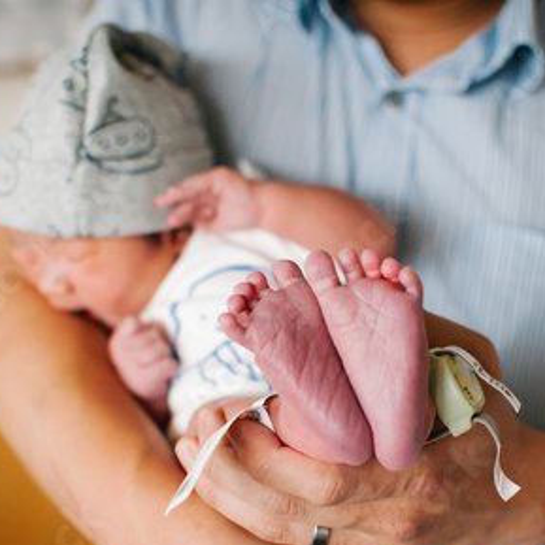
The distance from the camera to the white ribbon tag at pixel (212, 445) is 0.303 m.
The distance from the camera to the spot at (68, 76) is 0.414 m.
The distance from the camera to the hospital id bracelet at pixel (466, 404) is 0.297 m.
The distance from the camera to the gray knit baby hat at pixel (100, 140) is 0.411 m.
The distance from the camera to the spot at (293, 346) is 0.287 m.
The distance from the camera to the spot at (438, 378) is 0.300 m.
